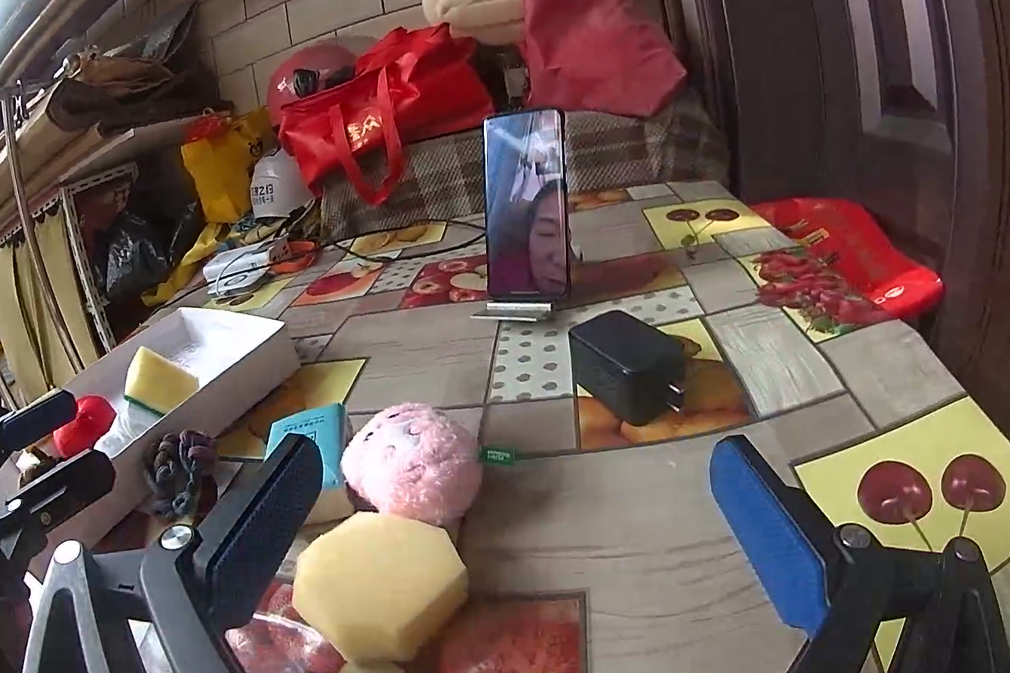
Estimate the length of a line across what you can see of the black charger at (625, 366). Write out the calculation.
Real span: about 5.1 cm
Edges: (605, 405), (648, 325)
Apparent span = sqrt((648 - 605)^2 + (405 - 325)^2) = 91 px
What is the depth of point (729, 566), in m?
0.15
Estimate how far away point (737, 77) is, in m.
0.63
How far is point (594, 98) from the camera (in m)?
0.67
